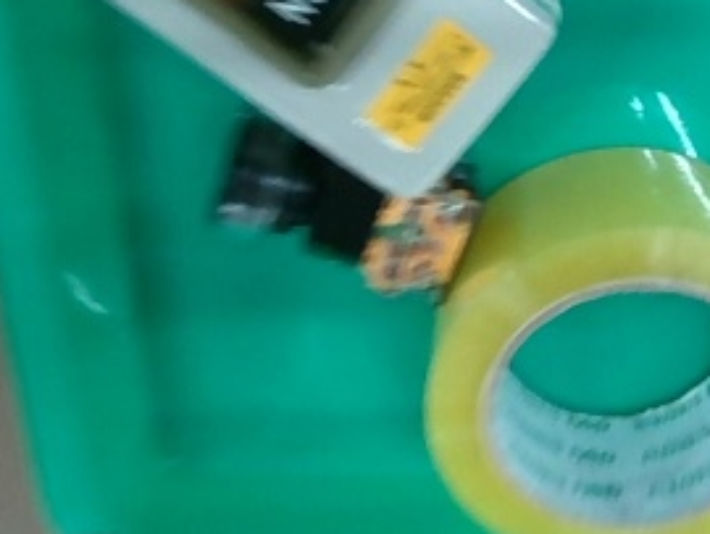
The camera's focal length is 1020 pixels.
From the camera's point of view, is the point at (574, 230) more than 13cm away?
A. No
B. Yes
B. Yes
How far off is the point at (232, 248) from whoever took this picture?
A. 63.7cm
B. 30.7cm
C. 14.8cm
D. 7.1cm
B. 30.7cm
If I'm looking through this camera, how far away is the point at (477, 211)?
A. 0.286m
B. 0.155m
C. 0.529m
A. 0.286m
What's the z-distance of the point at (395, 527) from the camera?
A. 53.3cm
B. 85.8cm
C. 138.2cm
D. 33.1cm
D. 33.1cm
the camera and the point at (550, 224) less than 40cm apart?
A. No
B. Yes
B. Yes
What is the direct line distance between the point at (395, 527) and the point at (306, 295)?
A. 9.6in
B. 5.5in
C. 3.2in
C. 3.2in
